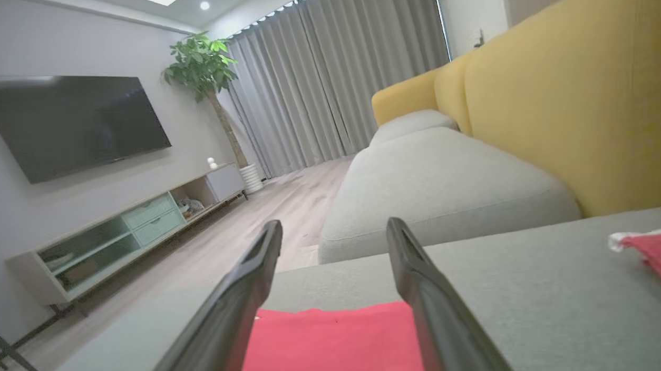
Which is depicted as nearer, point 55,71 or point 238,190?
point 55,71

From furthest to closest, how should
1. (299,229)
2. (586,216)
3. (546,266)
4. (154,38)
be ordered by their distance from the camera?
(154,38)
(299,229)
(586,216)
(546,266)

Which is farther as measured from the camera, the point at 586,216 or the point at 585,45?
the point at 586,216

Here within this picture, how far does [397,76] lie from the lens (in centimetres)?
330.6

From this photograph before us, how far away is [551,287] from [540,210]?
319 mm

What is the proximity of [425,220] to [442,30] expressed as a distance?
10.801ft

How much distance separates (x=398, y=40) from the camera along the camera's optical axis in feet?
10.469

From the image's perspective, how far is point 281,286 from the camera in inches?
16.02

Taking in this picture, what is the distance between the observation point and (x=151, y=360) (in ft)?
1.046

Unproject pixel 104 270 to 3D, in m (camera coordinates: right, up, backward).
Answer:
(-1.535, -0.575, -1.679)

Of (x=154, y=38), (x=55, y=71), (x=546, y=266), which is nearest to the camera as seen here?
(x=546, y=266)

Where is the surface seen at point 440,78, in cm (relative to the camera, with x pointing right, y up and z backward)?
(85.1, 83.0, -206.4)

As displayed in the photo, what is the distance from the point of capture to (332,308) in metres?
0.298

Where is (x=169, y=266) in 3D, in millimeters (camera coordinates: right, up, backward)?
(-1167, -585, -1836)

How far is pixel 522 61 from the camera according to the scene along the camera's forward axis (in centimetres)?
66.8

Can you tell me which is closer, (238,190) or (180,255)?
(180,255)

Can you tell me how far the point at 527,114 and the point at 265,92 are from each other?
3641mm

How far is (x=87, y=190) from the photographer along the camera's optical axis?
6.372 feet

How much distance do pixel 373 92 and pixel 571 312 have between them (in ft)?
11.499

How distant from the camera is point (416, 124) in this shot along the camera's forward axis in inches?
70.87

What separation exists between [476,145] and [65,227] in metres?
2.538

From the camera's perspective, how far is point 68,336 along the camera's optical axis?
4.339 ft

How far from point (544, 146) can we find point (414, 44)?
3024 mm
